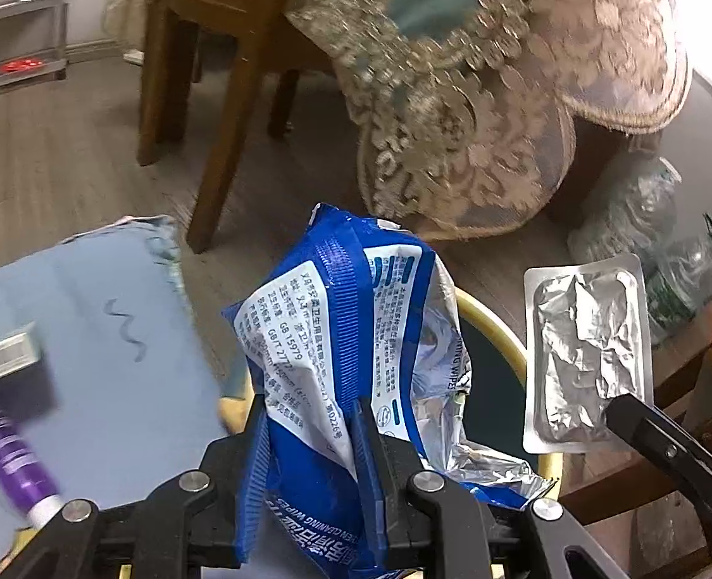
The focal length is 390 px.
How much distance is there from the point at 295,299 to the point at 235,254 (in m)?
0.58

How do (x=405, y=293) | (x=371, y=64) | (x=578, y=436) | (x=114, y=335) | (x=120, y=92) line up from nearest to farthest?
(x=405, y=293) < (x=578, y=436) < (x=114, y=335) < (x=371, y=64) < (x=120, y=92)

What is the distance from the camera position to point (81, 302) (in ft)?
0.77

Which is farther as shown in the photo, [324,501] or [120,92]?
[120,92]

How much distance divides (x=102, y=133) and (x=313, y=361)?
991 mm

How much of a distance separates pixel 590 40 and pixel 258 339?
0.942ft

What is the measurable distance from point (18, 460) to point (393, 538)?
210mm

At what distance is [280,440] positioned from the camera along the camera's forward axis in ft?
0.36

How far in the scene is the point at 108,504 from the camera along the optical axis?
0.532 ft

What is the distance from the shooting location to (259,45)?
0.39m

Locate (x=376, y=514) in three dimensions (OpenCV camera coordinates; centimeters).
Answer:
(0.5, 4.5, 7.0)

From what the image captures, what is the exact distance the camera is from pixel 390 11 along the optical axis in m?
0.28

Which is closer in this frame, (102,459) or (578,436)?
(578,436)

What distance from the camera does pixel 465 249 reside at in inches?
36.58

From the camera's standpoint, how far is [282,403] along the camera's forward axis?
10.7 centimetres

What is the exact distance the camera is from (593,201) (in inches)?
45.81

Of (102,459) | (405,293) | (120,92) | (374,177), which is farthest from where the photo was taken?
(120,92)

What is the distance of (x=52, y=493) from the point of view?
142 mm

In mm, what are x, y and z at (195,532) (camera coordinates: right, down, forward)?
(-30, 47, 60)

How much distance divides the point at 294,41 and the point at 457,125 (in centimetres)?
27.7

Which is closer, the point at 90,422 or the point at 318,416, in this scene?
the point at 318,416

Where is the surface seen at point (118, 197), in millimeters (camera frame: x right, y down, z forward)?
(-460, -191, 649)

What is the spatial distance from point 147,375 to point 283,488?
0.16 meters
